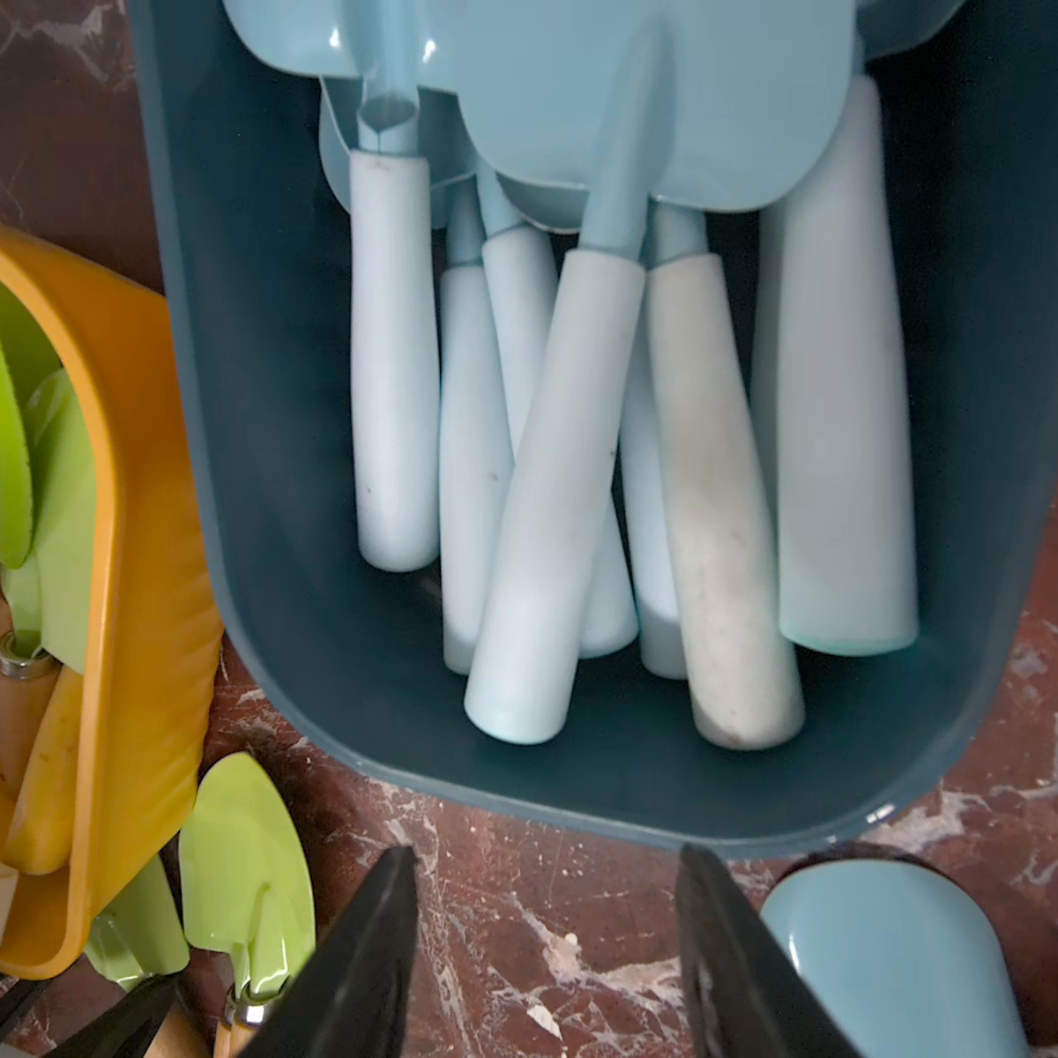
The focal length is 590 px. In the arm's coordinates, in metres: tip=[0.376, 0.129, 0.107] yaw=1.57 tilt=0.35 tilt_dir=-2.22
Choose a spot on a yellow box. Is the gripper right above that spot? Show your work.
Yellow box: at (165, 648)
Spot straight below the gripper: (629, 641)
Offset right in the image ~ -0.149 m
Offset up in the image ~ -0.013 m
Image right, in the arm's axes = (cos(yaw), sin(yaw)) = (cos(1.57), sin(1.57)) = (0.001, 1.000)
Image up, in the arm's axes = (-sin(yaw), cos(yaw)) = (-1.000, 0.001)
Move = offset right * image right + offset up * image up = -0.149 * (0.001, 1.000) + (-0.013) * (-1.000, 0.001) = (0.013, -0.149) m
New position = tip + move = (0.376, 0.129) + (0.013, -0.149) = (0.389, -0.020) m
Distance to move = sqrt(0.013**2 + (-0.149)**2) = 0.150 m
Lined up (within 0.02 m)? 0.150 >= 0.02, so no
